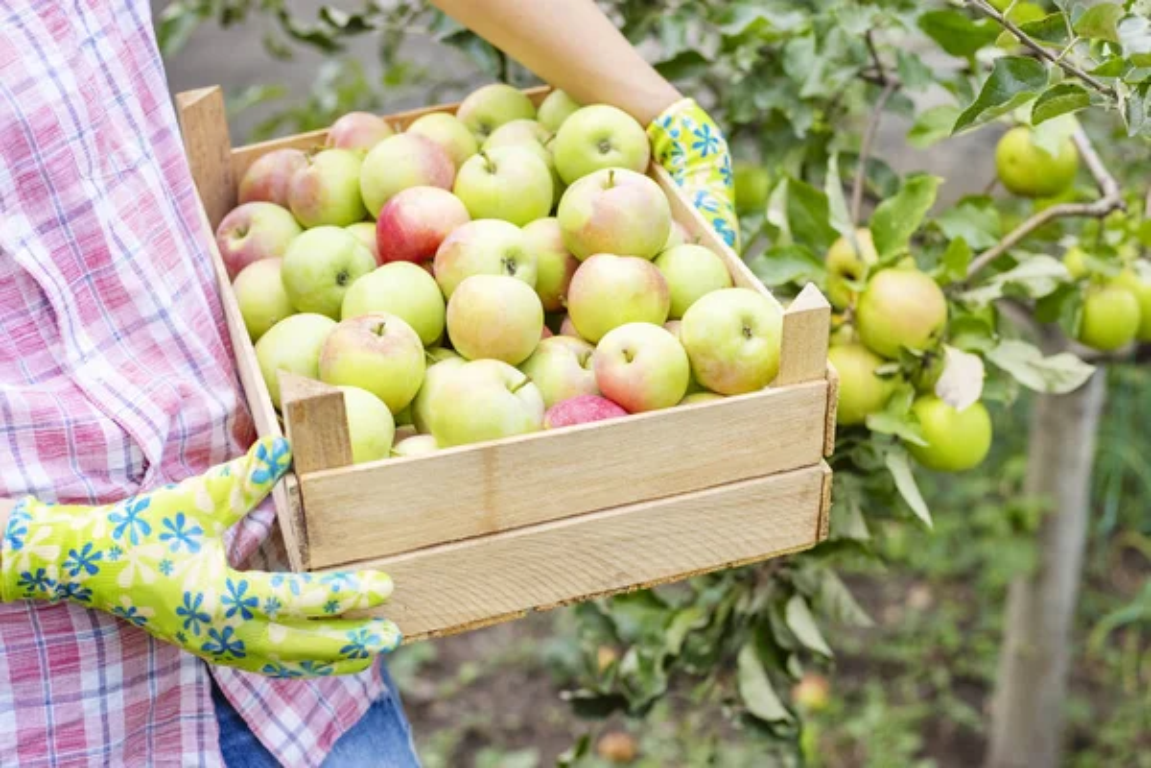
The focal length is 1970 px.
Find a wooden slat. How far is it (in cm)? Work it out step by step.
Pixel: (559, 473)
Edge pixels: (309, 523), (820, 419)
Apparent span = √((820 - 309)² + (523 - 419)²) = 521 px
Physical span ≈ 30.7 cm
Depth = focal length · physical span / apparent span = 1970 · 30.7 / 521 = 116.1 cm
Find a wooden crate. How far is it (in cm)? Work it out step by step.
Pixel: (540, 480)
Edge pixels: (252, 406), (822, 521)
Apparent span = √((822 - 252)² + (521 - 406)²) = 581 px
Physical span ≈ 34.9 cm
Depth = focal length · physical span / apparent span = 1970 · 34.9 / 581 = 118.3 cm
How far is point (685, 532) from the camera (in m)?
1.219
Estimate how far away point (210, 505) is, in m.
1.151
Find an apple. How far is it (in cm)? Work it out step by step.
Pixel: (484, 404)
Edge pixels: (432, 411), (541, 398)
Apparent span = √((541 - 432)² + (411 - 398)²) = 110 px
Physical span ≈ 6.6 cm
Depth = focal length · physical span / apparent span = 1970 · 6.6 / 110 = 118.2 cm
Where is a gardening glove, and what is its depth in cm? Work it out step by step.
Pixel: (699, 164)
Edge pixels: (670, 106), (737, 252)
Apparent span = √((737 - 670)² + (252 - 106)²) = 161 px
Physical span ≈ 11.3 cm
Depth = focal length · physical span / apparent span = 1970 · 11.3 / 161 = 138.3 cm
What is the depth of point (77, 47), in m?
1.209
